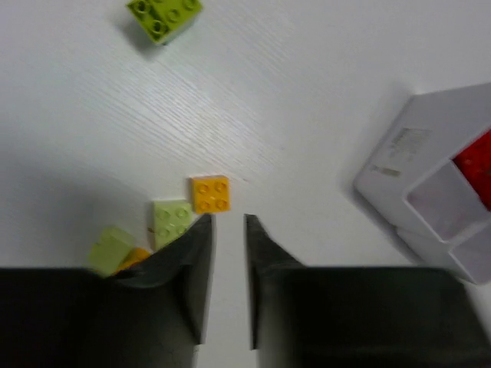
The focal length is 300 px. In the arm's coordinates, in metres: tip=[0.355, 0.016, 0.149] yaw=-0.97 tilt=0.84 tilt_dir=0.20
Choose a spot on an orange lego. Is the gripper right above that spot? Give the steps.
Orange lego: pixel (210, 189)
Going straight down, the gripper lands at: (175, 186)
Gap right in the image ≈ 0.028 m
Gap up in the image ≈ -0.002 m
Image right, in the arm's axes = (cos(yaw), sin(yaw)) = (cos(-0.97), sin(-0.97)) = (0.565, -0.825)
Image up, in the arm's axes = (-sin(yaw), cos(yaw)) = (0.825, 0.565)
Move = gap right × image right + gap up × image up = 0.028 × (0.565, -0.825) + (-0.002) × (0.825, 0.565) = (0.014, -0.024) m
New position = tip + move = (0.355, 0.016) + (0.014, -0.024) = (0.369, -0.008) m
Distance to move = √(0.014² + (-0.024)²) = 0.028 m
Lined up (within 0.02 m)? 0.028 ≥ 0.02, so no
